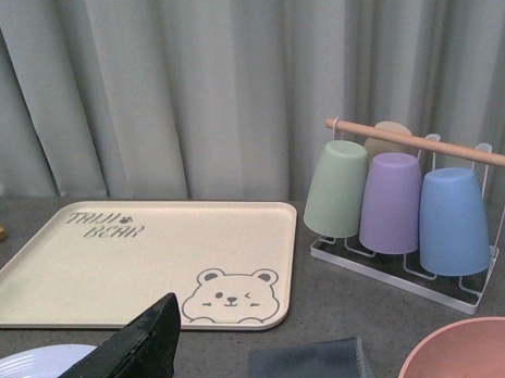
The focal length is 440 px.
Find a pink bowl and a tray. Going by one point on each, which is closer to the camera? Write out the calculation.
Pink bowl: pixel (491, 351), depth ≈ 38.0 cm
Tray: pixel (103, 259), depth ≈ 60.3 cm
Compare the depths: 38.0 < 60.3
Closer to the camera: pink bowl
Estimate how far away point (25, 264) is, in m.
0.59
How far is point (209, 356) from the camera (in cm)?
45.9
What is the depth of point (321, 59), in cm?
63.8
